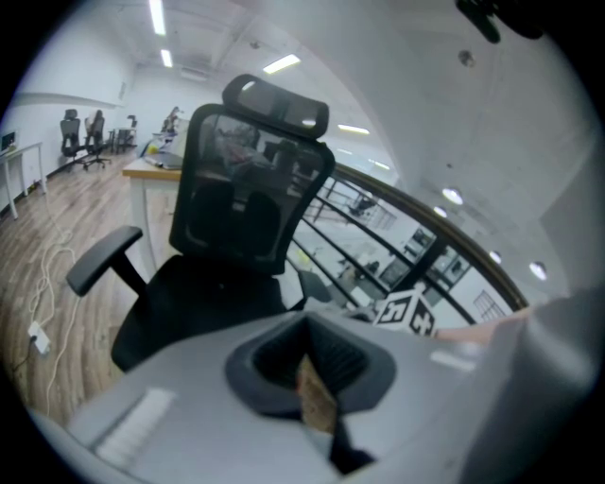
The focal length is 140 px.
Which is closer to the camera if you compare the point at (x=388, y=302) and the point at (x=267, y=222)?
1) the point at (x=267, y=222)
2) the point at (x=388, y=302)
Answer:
2
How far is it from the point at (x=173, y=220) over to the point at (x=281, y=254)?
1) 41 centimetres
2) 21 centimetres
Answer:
1
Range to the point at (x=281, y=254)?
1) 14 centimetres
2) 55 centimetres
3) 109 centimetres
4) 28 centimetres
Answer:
2
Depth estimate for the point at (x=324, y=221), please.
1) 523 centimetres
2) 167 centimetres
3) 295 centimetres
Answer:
3
